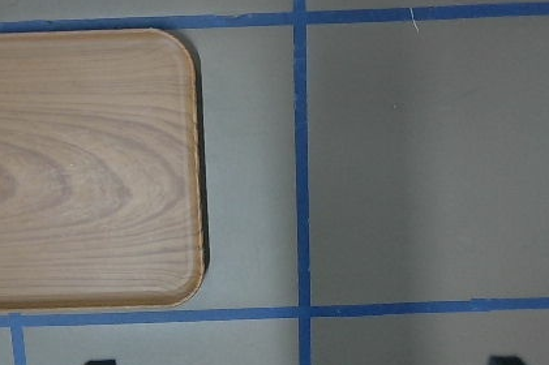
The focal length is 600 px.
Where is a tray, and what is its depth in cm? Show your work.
Location: (14, 172)
Edges: (11, 35), (18, 308)
Span in the image = √((18 − 11)² + (308 − 35)²) = 273 px
Actual span ≈ 22.3 cm
Distance = focal length × actual span ÷ span in the image = 600 × 22.3 ÷ 273 = 49.0 cm
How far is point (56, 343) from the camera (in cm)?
50.8
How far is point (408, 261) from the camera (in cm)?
49.4
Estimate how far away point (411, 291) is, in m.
0.498
